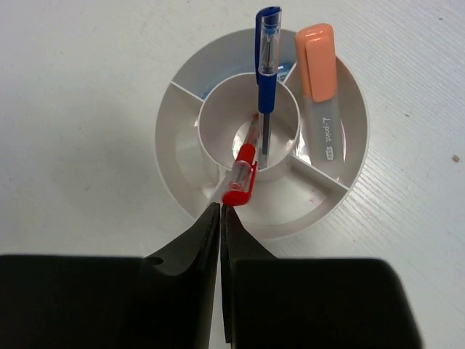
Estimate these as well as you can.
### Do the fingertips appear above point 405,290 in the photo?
Yes.

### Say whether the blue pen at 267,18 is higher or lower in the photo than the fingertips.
Higher.

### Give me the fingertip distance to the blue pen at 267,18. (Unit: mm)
95 millimeters.

